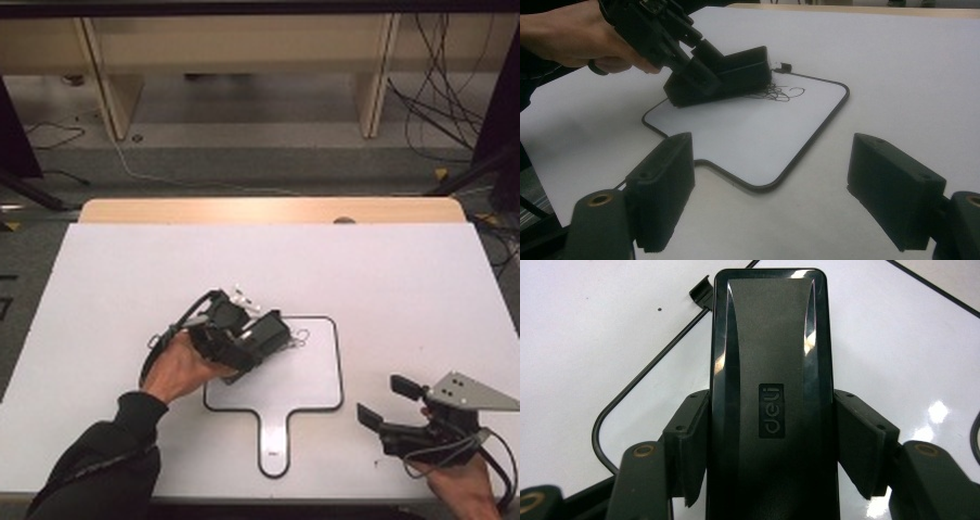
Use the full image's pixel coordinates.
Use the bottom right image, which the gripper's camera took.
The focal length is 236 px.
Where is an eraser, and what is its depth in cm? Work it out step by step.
Location: (769, 394)
Endpoints: (711, 394), (831, 394)
Span in pixels = 831 - 711 = 120 px
Real span ~ 4.3 cm
Depth = focal length * real span / span in pixels = 236 * 4.3 / 120 = 8.5 cm
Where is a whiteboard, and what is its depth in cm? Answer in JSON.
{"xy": [645, 406], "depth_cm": 13.1}
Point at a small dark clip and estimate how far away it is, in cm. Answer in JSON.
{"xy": [701, 289], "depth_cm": 14.9}
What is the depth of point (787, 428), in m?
0.08
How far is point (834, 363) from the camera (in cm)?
13.9
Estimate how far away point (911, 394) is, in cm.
13.4
